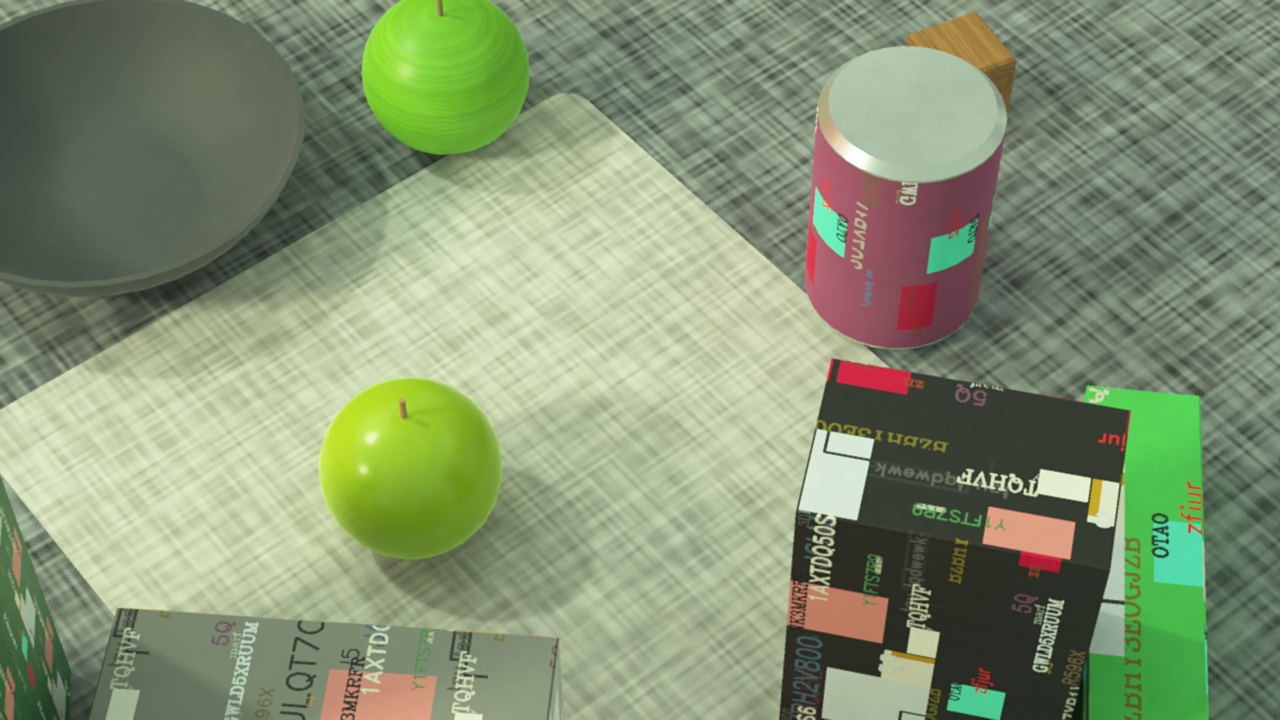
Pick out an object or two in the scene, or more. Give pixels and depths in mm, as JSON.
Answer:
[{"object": "can", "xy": [902, 195], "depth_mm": 918}, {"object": "box", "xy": [948, 549], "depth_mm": 754}]

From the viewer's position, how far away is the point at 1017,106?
108.6 cm

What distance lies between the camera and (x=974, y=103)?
0.931 metres

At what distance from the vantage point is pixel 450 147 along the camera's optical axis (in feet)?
3.411

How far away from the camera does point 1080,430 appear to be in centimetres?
77.7

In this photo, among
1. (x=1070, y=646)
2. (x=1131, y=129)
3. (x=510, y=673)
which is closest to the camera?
(x=1070, y=646)

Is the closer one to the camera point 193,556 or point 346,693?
point 346,693

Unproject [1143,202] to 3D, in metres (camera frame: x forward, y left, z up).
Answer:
(1.048, -0.221, 0.069)

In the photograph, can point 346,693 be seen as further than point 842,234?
No

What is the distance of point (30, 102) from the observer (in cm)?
106.5

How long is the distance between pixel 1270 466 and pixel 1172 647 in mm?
129

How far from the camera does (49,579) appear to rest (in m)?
0.927

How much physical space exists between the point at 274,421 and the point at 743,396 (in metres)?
0.192

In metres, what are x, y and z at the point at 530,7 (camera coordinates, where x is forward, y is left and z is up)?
(1.129, 0.052, 0.167)

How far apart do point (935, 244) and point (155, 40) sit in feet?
1.221

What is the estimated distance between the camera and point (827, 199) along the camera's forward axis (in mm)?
947

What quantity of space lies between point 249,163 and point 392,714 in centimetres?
31.9

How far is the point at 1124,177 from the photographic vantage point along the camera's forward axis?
1.058 metres
